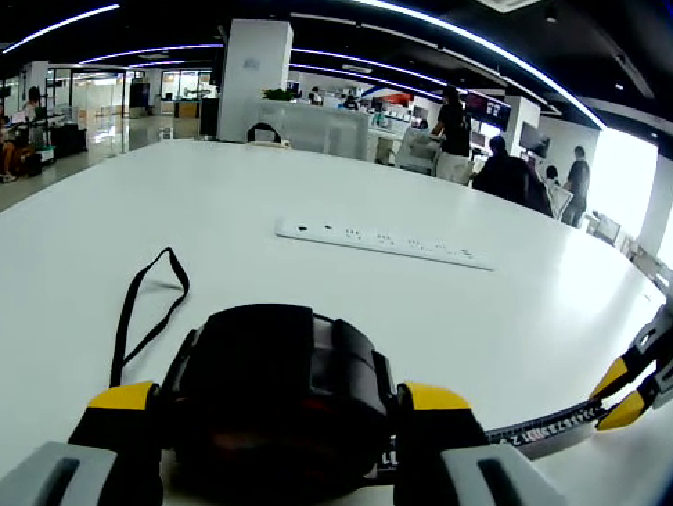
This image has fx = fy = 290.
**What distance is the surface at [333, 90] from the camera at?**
5258 mm.

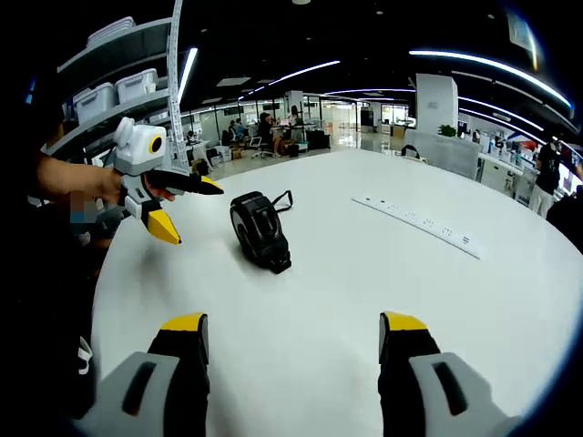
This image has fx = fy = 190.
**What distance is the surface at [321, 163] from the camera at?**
712 mm.

